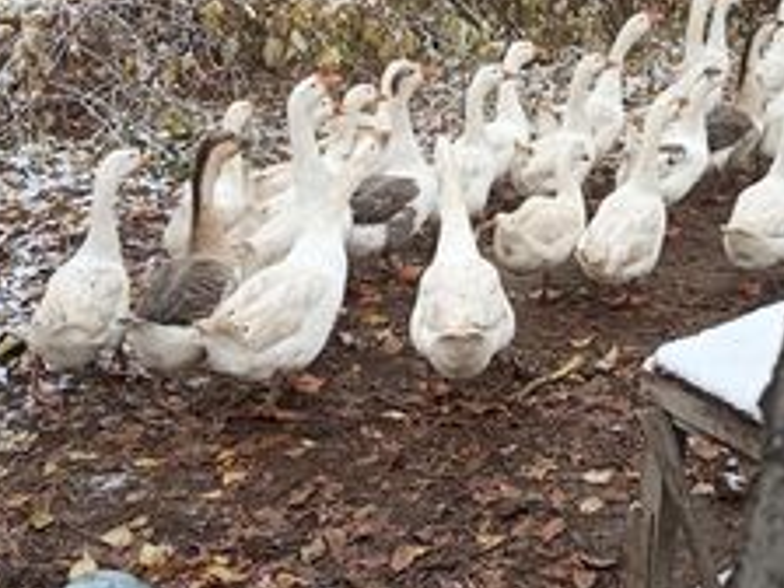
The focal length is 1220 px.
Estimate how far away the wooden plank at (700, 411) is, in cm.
230.5
